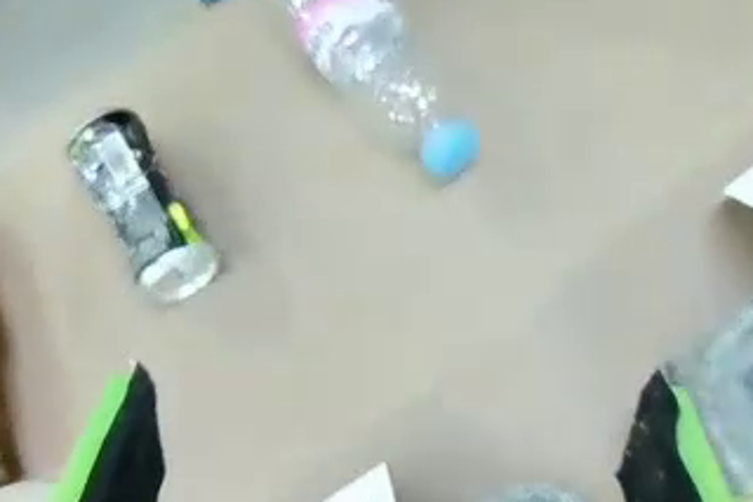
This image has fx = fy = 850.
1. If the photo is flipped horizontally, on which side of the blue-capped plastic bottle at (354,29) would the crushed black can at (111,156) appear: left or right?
right
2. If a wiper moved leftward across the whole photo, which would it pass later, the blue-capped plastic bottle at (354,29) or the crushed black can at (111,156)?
the crushed black can
